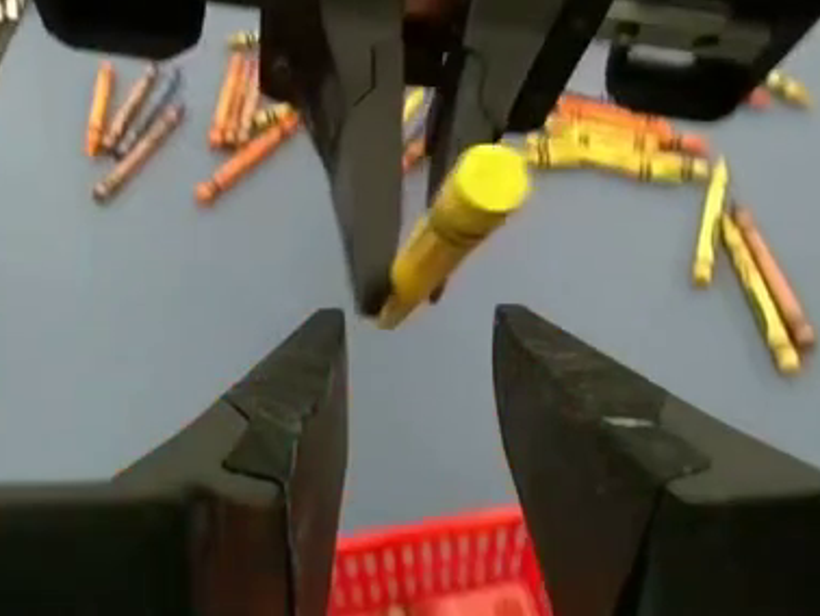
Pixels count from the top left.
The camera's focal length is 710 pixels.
Query: How far does the TCP still need to travel forward to reach the level of the yellow crayon @ (756,289)?
1: 22.5 centimeters 2: 11.2 centimeters
Result: 1
Query: How far should the hand move laterally to line up with the yellow crayon @ (756,289)?
1: right 19.3 centimeters 2: left 19.3 centimeters
Result: 1
